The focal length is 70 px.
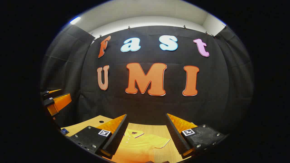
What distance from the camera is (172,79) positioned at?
0.589 meters

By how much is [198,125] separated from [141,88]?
0.842 m

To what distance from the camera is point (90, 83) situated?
699 millimetres

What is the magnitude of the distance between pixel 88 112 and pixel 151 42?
1.236 meters

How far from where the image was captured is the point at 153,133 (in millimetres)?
468

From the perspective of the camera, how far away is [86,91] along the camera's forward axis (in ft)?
2.283

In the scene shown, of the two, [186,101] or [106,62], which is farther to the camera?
[106,62]

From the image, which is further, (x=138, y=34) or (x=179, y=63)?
(x=138, y=34)

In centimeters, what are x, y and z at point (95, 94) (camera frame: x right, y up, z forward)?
(-57.8, -14.4, 69.5)

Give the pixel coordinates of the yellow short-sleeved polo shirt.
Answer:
[142,144]

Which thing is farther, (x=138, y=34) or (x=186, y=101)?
(x=138, y=34)

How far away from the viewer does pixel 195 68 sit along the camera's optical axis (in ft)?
1.829

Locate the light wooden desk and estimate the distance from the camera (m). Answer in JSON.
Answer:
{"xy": [149, 129], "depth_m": 0.547}

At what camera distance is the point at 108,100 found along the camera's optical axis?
2.235ft

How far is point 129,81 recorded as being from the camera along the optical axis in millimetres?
636

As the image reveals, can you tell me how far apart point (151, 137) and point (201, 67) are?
0.836 meters

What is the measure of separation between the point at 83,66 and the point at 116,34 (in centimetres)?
66.7

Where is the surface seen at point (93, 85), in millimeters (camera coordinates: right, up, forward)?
(-592, -22, 694)

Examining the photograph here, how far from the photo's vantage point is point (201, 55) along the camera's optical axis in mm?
564
